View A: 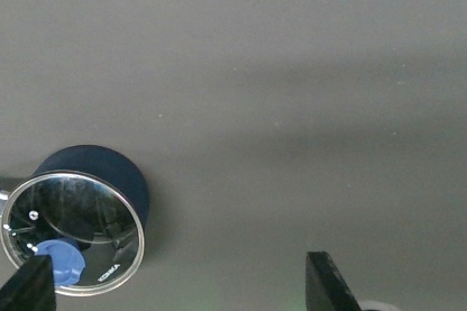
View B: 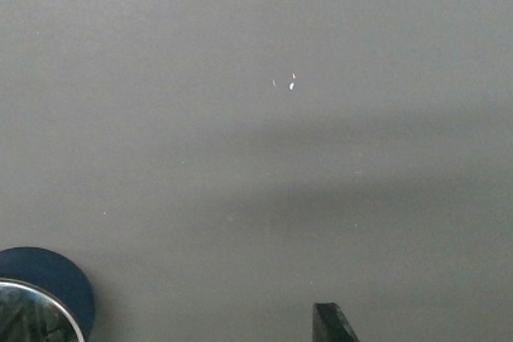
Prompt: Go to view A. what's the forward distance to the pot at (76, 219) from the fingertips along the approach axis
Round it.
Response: ~34 centimeters

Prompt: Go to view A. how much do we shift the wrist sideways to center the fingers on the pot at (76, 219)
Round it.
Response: 15 centimeters left

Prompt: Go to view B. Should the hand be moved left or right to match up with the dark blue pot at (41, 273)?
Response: left

